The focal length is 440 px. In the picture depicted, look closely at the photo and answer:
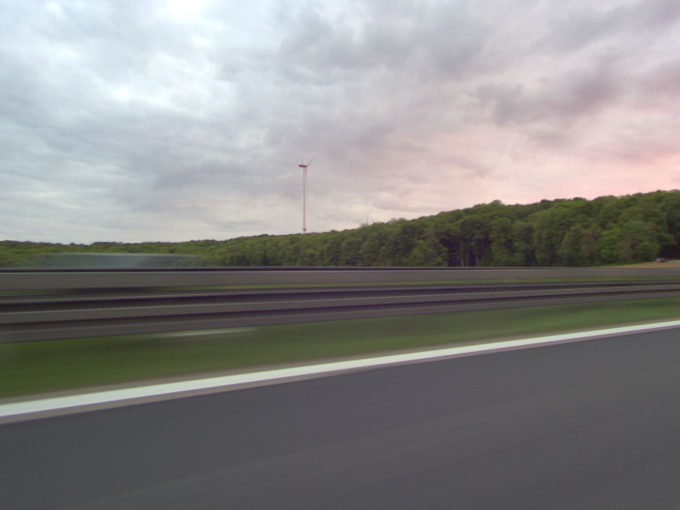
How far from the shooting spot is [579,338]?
768 centimetres

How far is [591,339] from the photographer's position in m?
7.60

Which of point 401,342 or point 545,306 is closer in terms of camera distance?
point 401,342

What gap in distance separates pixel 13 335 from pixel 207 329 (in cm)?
197

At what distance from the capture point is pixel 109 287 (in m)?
5.52

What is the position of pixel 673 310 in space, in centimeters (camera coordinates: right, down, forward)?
(890, 143, 1128)

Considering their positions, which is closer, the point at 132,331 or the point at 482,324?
the point at 132,331

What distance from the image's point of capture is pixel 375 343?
21.7 ft

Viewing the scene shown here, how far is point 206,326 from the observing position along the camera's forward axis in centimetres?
578

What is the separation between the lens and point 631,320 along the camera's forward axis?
31.8 ft

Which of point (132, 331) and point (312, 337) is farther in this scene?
point (312, 337)

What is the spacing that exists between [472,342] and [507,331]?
1.09 meters

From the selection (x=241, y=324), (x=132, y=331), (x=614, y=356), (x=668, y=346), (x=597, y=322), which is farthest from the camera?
(x=597, y=322)

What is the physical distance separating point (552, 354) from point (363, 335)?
2.92 m

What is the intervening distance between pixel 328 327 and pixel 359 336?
68cm

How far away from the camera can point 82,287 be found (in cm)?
534

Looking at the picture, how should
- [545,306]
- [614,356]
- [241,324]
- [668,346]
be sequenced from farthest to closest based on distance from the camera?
[545,306] → [668,346] → [614,356] → [241,324]

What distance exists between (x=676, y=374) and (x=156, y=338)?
6842mm

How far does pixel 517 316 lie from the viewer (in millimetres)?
9143

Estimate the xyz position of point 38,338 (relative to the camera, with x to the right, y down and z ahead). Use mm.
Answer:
(-3252, 866, 4953)

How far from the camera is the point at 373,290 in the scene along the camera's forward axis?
9.48 m

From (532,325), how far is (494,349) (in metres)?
2.13

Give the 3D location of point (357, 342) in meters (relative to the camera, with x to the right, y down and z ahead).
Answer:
(0.28, 1.31, 6.82)
